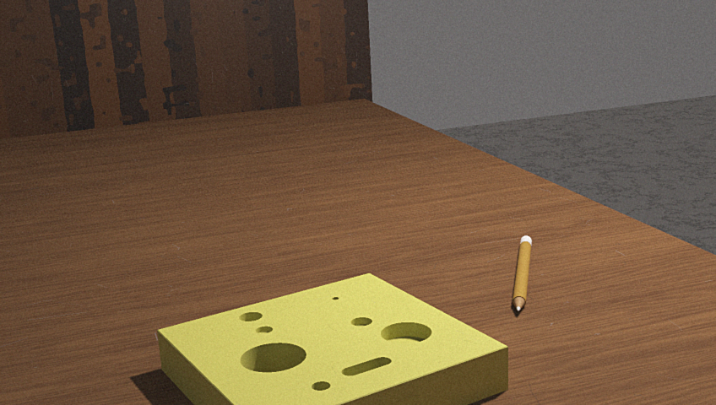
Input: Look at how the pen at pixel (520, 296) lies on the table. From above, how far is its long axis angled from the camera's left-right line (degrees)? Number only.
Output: 78
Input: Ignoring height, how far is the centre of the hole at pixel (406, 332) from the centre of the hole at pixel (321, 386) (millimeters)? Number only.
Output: 71
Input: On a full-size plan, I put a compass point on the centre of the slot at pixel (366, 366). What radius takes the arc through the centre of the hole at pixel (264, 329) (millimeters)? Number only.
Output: 75
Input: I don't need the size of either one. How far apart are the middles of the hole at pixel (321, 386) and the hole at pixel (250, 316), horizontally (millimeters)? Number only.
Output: 98
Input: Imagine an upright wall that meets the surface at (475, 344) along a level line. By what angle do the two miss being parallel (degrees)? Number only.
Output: 90
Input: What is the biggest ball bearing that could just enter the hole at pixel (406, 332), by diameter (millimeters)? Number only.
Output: 28
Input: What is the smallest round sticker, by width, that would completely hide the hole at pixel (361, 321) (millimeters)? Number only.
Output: 12
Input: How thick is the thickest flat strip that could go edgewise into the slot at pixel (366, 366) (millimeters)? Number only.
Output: 10
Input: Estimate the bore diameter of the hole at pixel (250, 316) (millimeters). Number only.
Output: 13
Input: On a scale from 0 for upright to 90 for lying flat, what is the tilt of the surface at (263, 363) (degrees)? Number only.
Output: 0
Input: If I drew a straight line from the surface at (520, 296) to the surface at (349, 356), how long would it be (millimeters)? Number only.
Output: 152
